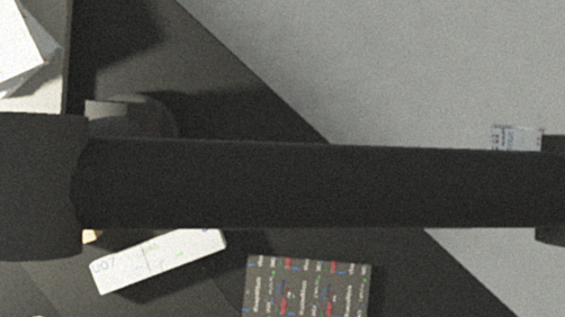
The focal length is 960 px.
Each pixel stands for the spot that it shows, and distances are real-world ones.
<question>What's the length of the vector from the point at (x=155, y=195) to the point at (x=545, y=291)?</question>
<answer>Straight line: 1.57 m.</answer>
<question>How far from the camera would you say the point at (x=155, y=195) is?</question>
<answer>0.78 m or so.</answer>
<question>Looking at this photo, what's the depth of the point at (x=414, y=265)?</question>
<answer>1.42 m or so.</answer>
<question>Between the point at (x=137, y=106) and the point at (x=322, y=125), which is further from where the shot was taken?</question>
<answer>the point at (x=322, y=125)</answer>
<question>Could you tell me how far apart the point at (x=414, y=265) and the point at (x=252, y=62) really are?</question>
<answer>Just about 0.83 m.</answer>
